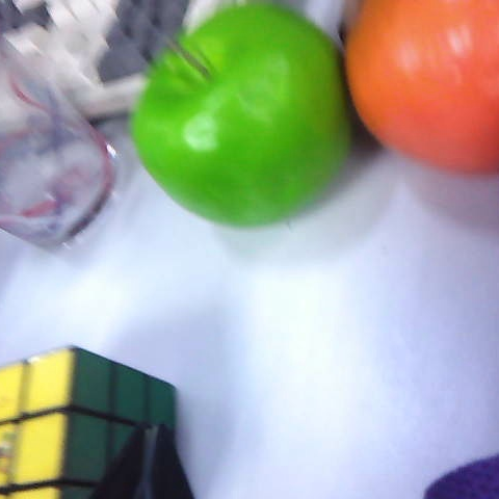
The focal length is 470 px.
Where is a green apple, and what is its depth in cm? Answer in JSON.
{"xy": [241, 122], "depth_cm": 14.7}
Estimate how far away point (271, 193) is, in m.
0.16
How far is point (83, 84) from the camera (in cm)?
25.9
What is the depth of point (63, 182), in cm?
23.5
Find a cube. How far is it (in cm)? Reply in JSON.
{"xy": [37, 425], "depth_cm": 13.8}
